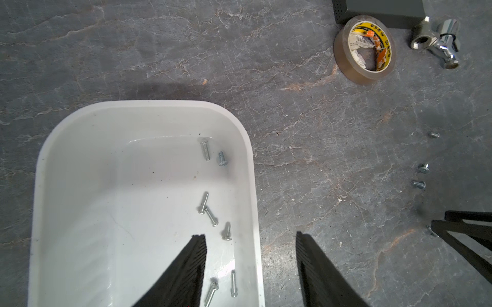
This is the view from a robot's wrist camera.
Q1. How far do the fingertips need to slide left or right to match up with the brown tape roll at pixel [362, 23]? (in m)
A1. Should be 0.181 metres to the right.

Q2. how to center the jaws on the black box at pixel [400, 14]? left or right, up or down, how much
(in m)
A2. Approximately 0.248 metres to the right and 0.146 metres up.

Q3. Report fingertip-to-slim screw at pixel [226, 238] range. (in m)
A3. Estimated at 0.116 metres.

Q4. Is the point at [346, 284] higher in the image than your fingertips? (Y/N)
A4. N.

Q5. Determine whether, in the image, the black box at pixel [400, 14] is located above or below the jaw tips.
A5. In the image, the black box at pixel [400, 14] is above the jaw tips.

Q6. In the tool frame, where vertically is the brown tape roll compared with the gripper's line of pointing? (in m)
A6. Nudge it 0.132 metres up.

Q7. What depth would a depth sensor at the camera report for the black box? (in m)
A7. 0.278 metres.

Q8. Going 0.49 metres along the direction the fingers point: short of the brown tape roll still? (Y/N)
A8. N

